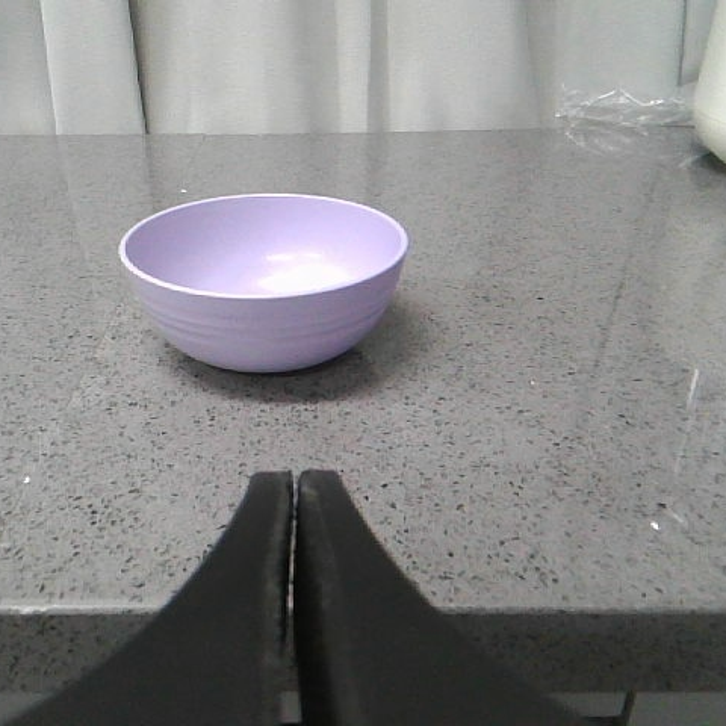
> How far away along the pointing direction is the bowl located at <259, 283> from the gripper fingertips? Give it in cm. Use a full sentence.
To be level with the bowl located at <259, 283>, the gripper must still advance 29.3 cm.
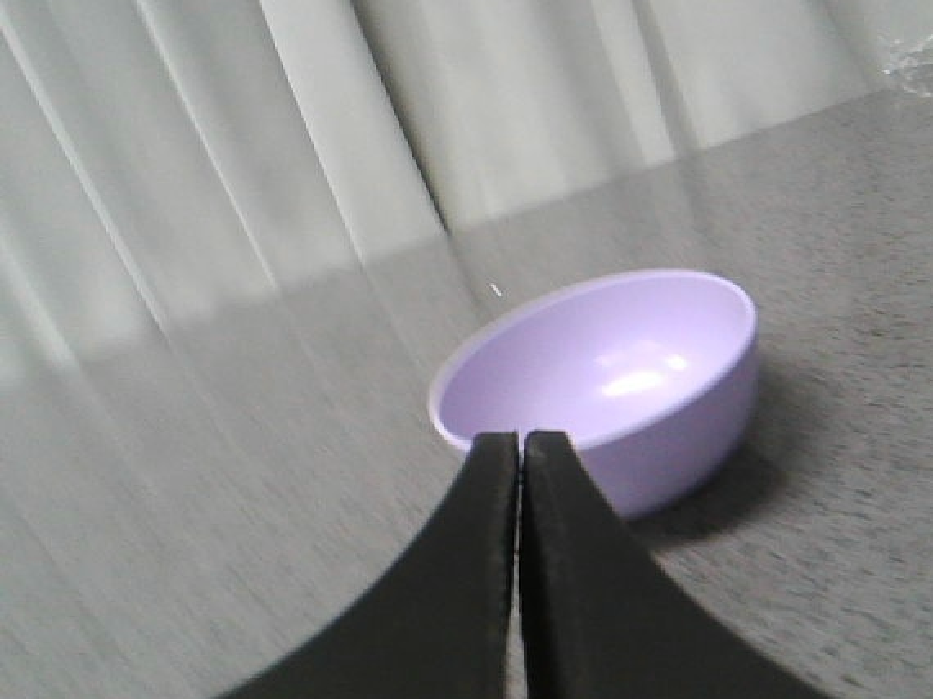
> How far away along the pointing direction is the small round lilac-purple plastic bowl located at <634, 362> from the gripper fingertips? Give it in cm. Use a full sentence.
To be level with the small round lilac-purple plastic bowl located at <634, 362>, the gripper must still advance 23.4 cm.
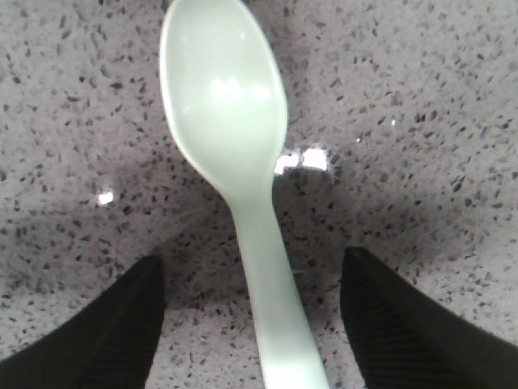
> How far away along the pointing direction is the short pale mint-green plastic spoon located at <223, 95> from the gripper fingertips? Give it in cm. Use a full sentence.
To be level with the short pale mint-green plastic spoon located at <223, 95>, the gripper must still advance 1.2 cm.
